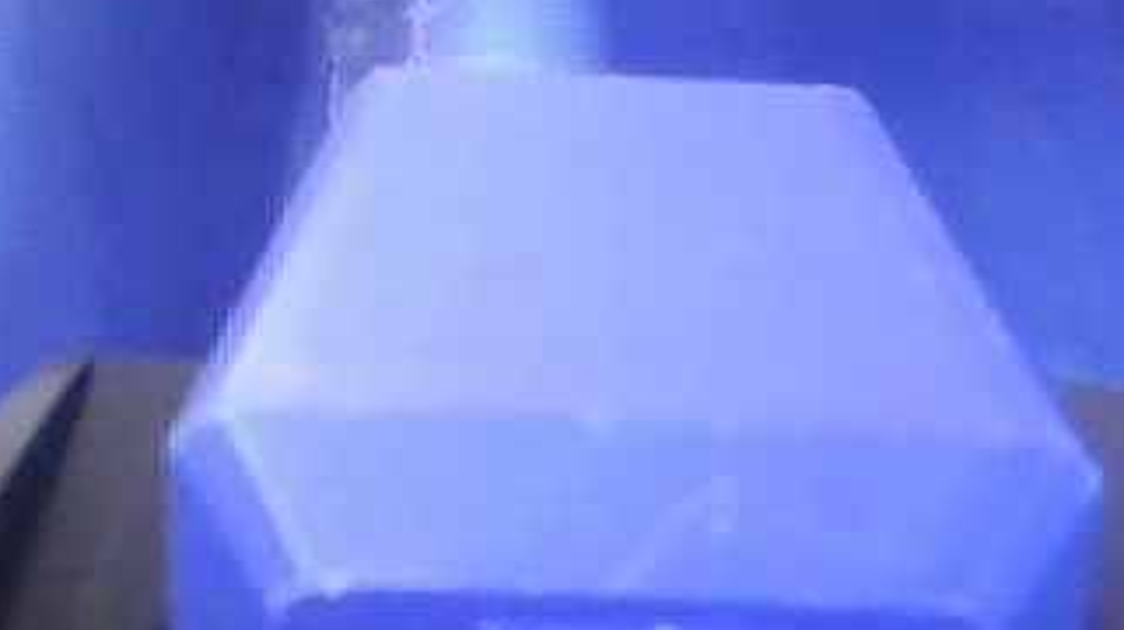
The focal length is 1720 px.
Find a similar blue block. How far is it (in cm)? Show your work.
Position in the image: (635, 502)
Edge pixels: (174, 546), (1088, 565)
Size in pixels = √((1088 - 174)² + (565 - 546)²) = 914 px
True size ≈ 4.0 cm
Depth = focal length × true size / size in pixels = 1720 × 4.0 / 914 = 7.5 cm
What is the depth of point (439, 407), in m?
0.078
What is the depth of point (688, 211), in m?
0.098
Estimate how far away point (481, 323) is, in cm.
8.5
